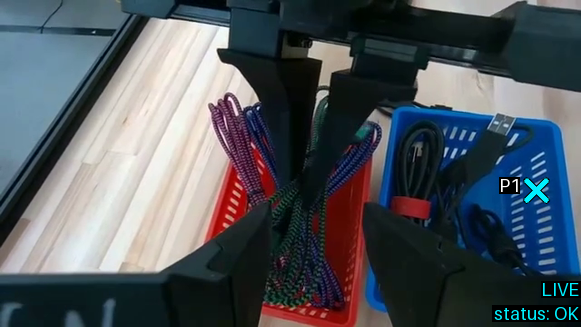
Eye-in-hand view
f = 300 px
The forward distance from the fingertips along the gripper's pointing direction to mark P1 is 96 mm.
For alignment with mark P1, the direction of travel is right.
